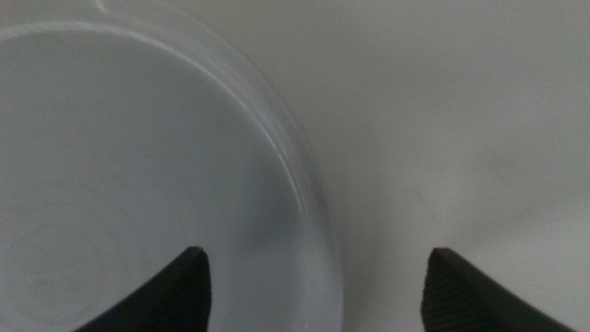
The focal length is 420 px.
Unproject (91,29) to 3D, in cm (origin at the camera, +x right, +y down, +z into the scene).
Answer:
(-6.7, -4.7, 14.3)

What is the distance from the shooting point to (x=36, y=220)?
14.0 cm

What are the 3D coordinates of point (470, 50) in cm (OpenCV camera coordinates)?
(5.9, -3.8, 13.5)

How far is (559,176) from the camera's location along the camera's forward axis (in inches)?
5.14

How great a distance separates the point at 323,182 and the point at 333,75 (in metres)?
0.035

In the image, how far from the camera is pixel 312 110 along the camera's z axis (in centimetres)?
13.7

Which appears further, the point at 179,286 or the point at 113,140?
the point at 113,140

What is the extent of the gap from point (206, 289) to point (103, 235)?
1.81 inches

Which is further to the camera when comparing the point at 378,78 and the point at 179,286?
the point at 378,78

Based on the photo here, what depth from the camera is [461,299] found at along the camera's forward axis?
9.5cm

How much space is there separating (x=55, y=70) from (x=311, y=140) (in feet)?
0.297

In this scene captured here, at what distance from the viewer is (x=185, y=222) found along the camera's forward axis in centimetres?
13.7

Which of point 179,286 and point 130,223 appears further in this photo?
point 130,223

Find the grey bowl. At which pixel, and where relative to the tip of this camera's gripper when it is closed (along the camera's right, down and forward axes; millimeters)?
(138, 184), offset (-57, -26, 20)

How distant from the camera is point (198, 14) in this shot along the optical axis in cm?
14.1

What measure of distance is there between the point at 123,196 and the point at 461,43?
0.121 metres

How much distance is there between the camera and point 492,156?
0.434 ft

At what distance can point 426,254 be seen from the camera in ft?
0.435
